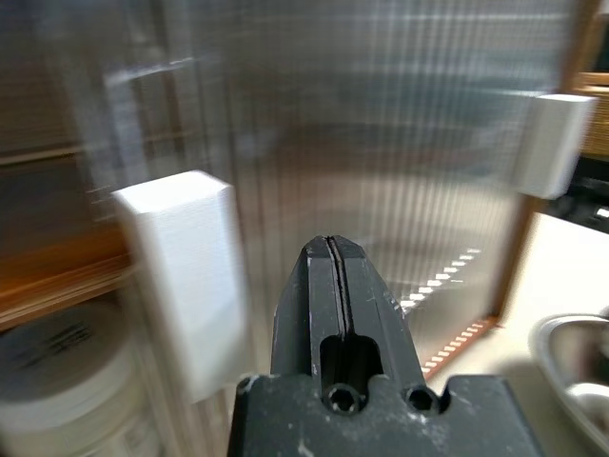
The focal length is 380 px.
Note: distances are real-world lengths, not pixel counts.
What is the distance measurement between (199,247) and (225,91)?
0.137ft

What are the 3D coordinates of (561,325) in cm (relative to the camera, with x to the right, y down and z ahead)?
(16.4, 6.1, 23.8)

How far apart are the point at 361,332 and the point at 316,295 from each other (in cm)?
1.2

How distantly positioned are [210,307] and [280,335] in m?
0.030

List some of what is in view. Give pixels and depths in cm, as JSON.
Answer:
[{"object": "white handle", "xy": [186, 277], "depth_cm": 9.1}]

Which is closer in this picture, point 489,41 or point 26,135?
point 26,135

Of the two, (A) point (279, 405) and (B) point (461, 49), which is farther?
(B) point (461, 49)

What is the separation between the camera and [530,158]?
0.239 m

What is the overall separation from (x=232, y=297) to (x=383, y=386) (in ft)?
0.162

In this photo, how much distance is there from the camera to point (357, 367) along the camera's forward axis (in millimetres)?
70

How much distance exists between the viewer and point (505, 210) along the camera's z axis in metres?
0.238

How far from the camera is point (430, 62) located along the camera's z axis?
5.74 inches

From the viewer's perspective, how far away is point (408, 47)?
136mm

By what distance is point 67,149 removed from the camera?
0.101 meters

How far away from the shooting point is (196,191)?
0.085m

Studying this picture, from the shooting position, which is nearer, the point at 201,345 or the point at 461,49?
the point at 201,345

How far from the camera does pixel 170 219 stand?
0.083 m

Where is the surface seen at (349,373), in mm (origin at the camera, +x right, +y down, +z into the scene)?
(8, 27, 72)
